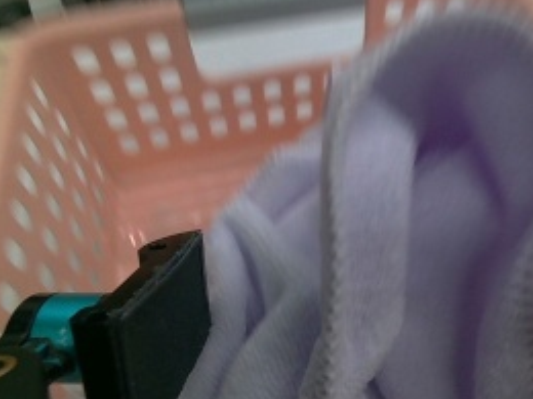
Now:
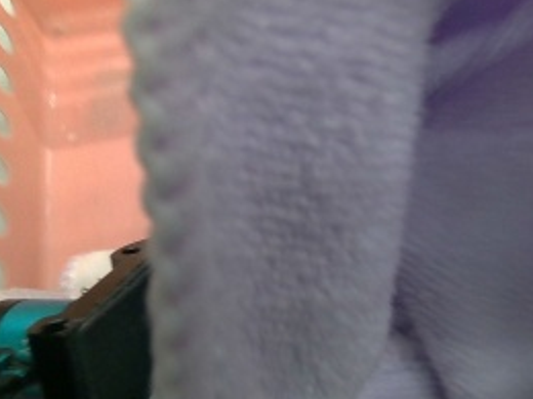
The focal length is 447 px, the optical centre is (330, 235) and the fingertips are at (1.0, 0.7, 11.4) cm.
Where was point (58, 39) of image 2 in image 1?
[127, 191]
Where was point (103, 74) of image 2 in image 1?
[156, 214]
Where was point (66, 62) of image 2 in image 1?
[131, 205]
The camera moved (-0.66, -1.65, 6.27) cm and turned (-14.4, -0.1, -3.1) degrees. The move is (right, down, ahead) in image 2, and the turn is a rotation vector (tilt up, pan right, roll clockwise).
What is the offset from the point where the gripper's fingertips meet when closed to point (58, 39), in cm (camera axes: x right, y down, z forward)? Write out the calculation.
In image 1: (127, 191)
Lens distortion: small
Without the rotation = (127, 191) rotated by (14.4, 0.1, 3.1) degrees = (121, 60)
Shift in x = 121 - 58 = 63 px
Pixels from centre = 121 - 330 = -209 px
Depth = (focal length × move right - pixels from centre × move ahead) / shift = (447 × (-0.66) - (-209) × 6.27) / 63 = (-295.02 - (-1310.43)) / 63 = 1015.41 / 63 = 16.1 cm
Right of the camera ≈ -9.9 cm
Down from the camera ≈ -7.2 cm
Offset = (right, down, depth) - fingertips = (-9.9, -7.2, 16.1) - (1.0, 0.7, 11.4) = (-10.9, -7.9, 4.7) cm
Would the fingertips close on that exact spot? no
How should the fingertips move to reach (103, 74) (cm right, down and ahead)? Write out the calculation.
In image 1: (156, 214)
Lens distortion: small
Without the rotation = (156, 214) rotated by (14.4, 0.1, 3.1) degrees = (153, 88)
Shift in x = 153 - 103 = 50 px
Pixels from centre = 153 - 330 = -177 px
Depth = (focal length × move right - pixels from centre × move ahead) / shift = (447 × (-0.66) - (-177) × 6.27) / 50 = (-295.02 - (-1109.79)) / 50 = 814.77 / 50 = 16.3 cm
Right of the camera = (x - centre x) × depth / focal length = (103 - 330) × 16.3 / 447 = -8.3 cm
Down from the camera = (y - centre y) × depth / focal length = (74 - 235) × 16.3 / 447 = -5.9 cm
Offset = (right, down, depth) - fingertips = (-8.3, -5.9, 16.3) - (1.0, 0.7, 11.4) = (-9.3, -6.6, 4.9) cm
Would the fingertips close on that exact spot? no
